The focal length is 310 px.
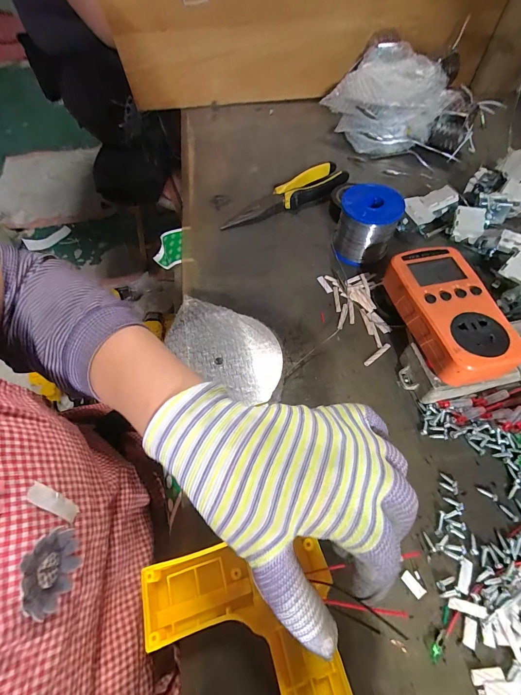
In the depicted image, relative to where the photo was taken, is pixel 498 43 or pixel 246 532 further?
pixel 498 43

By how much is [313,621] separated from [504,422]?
0.753 ft

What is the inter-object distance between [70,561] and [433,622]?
0.234m

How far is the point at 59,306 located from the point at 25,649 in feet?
0.629

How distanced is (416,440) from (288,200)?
328mm

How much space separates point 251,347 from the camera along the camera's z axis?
0.293 meters

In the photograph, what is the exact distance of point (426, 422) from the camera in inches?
10.79

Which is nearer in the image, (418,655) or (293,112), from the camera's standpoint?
(418,655)

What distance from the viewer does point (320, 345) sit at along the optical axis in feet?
1.034

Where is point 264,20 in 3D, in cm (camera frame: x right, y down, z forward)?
(0.7, -55.5, 52.5)

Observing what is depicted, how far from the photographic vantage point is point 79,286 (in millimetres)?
239

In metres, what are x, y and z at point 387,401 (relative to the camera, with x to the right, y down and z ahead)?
(0.118, 0.050, 0.288)

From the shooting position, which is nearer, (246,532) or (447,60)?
(246,532)

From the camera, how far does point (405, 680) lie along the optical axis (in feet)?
0.645

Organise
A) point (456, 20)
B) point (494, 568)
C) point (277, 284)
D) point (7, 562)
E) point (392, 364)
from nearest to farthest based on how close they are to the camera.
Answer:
point (7, 562) < point (494, 568) < point (392, 364) < point (277, 284) < point (456, 20)

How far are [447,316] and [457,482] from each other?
0.446 ft

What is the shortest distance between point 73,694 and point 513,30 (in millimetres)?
946

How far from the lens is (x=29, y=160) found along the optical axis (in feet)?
5.265

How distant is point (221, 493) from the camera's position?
152 mm

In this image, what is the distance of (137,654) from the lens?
209 millimetres

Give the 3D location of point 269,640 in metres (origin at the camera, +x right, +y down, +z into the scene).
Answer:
(0.006, 0.176, 0.187)

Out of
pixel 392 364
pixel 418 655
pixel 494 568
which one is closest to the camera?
pixel 418 655

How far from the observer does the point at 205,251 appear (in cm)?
38.1
